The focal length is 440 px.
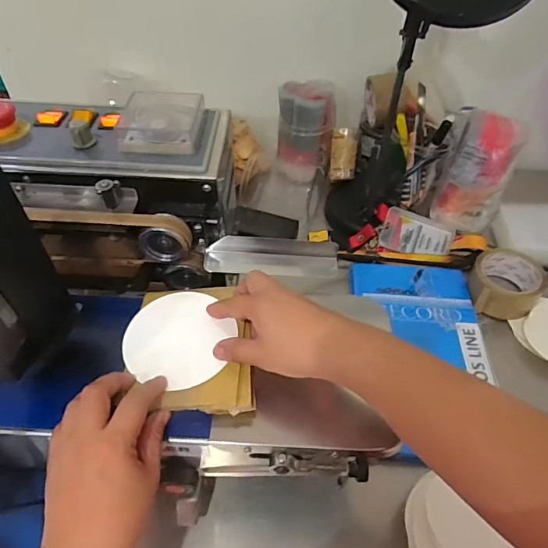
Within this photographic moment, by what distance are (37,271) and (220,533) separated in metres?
0.316

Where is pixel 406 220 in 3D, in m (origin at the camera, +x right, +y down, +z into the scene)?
(0.213, -0.086, 0.708)

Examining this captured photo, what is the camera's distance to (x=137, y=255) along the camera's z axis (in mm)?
427

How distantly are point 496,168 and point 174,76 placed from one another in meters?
0.645

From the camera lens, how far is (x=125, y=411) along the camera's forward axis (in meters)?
0.310

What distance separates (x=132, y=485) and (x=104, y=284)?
0.226m

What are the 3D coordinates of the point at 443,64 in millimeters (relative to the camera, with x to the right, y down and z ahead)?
(288, -357, 747)

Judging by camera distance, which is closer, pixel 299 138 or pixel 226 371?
pixel 226 371

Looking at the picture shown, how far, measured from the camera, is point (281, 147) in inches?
30.87

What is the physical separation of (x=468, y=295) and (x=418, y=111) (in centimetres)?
29.8

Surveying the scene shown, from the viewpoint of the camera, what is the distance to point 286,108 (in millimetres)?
723

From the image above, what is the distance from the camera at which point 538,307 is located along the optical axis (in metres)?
0.615

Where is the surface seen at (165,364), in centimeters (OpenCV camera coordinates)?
(-9.0, 7.5, 36.4)

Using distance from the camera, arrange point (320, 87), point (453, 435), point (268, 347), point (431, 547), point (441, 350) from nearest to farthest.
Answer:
point (453, 435), point (268, 347), point (431, 547), point (441, 350), point (320, 87)

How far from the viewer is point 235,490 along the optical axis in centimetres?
47.2

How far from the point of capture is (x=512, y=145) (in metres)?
0.595

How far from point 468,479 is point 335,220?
512 mm

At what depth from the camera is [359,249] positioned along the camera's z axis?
2.308 feet

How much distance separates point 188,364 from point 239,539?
214 mm

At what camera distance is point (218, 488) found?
472 mm

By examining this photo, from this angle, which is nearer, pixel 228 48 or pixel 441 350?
pixel 441 350

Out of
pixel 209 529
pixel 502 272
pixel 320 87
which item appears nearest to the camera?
pixel 209 529

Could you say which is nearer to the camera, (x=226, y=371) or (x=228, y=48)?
(x=226, y=371)
